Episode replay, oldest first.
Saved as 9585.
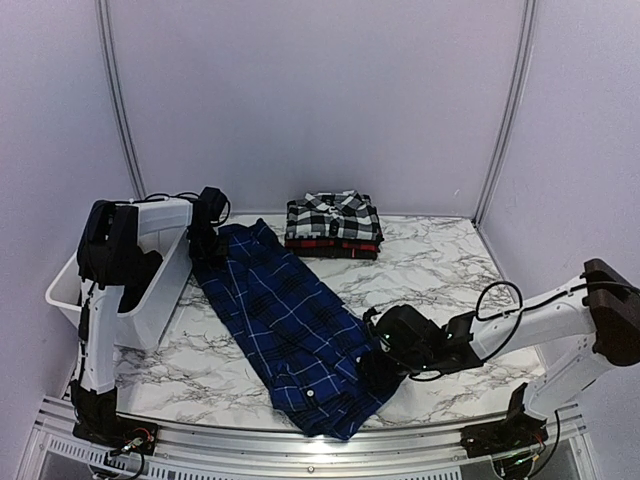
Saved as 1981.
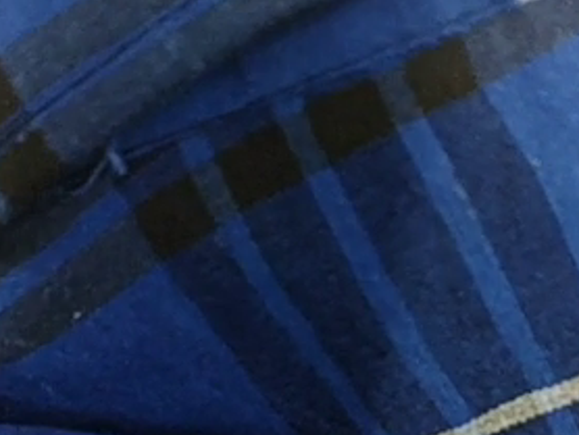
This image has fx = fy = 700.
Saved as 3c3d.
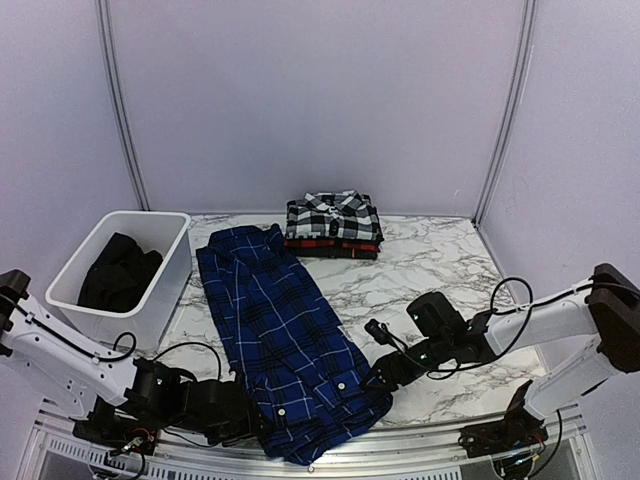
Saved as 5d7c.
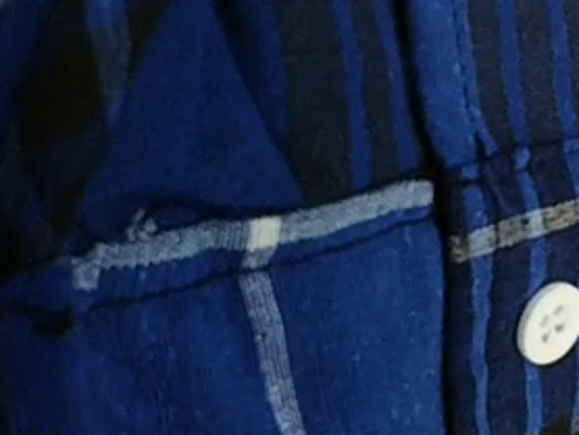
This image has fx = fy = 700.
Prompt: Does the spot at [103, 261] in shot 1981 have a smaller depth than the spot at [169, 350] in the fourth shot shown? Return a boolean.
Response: false

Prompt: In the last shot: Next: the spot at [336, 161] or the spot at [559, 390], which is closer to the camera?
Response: spot at [336, 161]

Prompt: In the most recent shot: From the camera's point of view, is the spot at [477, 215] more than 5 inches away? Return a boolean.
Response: false

